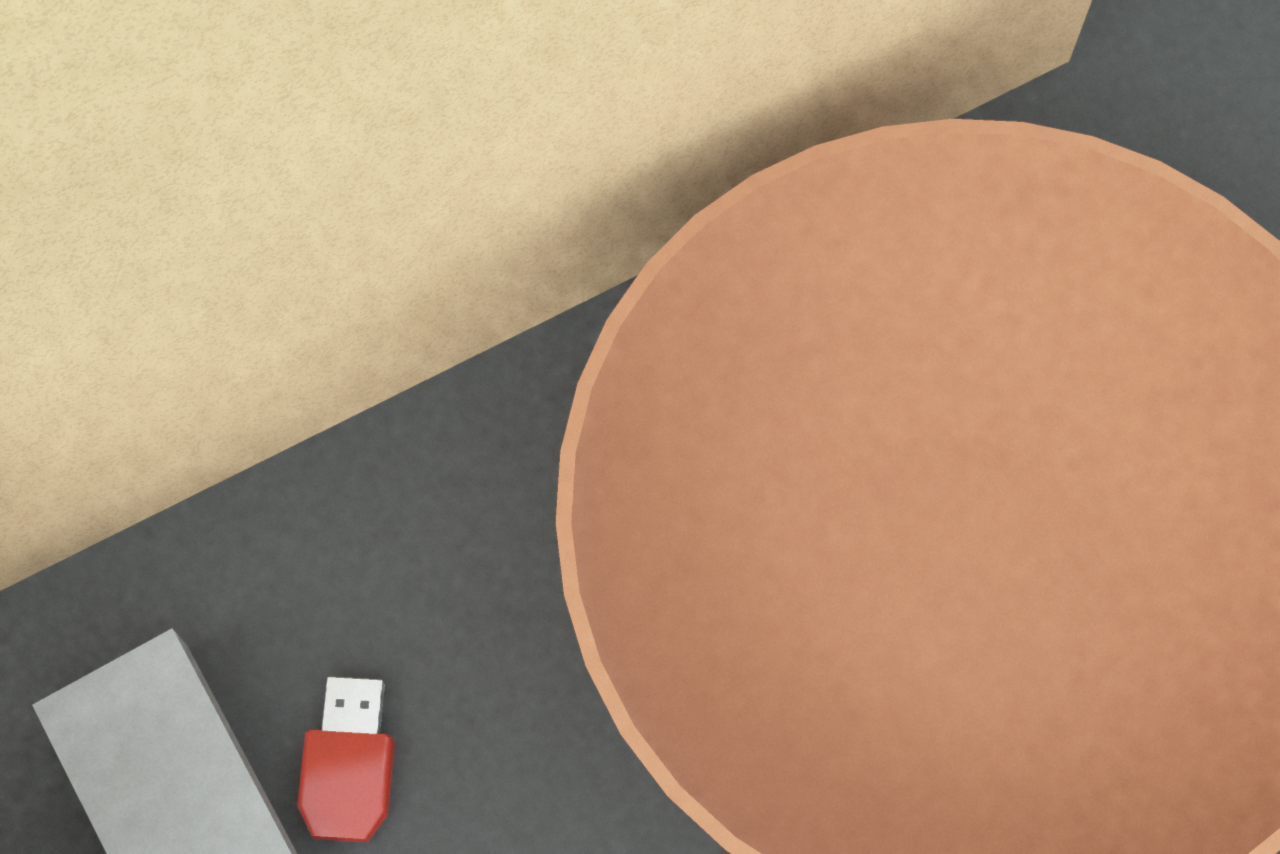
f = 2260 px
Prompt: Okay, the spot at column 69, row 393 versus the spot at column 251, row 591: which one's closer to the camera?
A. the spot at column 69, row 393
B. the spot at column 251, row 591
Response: A

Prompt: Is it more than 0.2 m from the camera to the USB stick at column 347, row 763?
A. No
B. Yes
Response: B

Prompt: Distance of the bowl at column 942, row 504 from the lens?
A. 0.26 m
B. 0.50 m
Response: B

